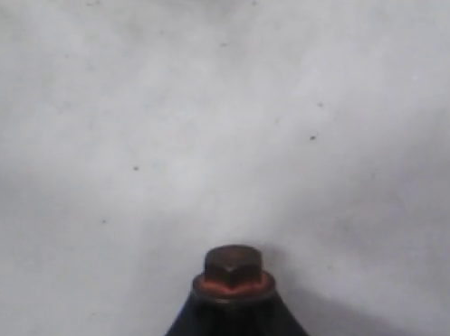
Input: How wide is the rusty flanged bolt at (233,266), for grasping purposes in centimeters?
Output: 1.3
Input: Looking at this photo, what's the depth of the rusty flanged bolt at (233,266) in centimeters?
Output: 9.8
